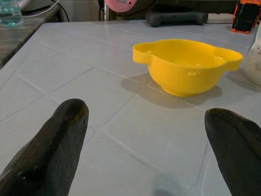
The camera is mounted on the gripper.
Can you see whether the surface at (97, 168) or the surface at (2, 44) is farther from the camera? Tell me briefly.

The surface at (2, 44) is further away.

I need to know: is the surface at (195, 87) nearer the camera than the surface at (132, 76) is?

yes

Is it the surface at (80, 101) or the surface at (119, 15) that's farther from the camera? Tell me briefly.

That would be the surface at (119, 15).

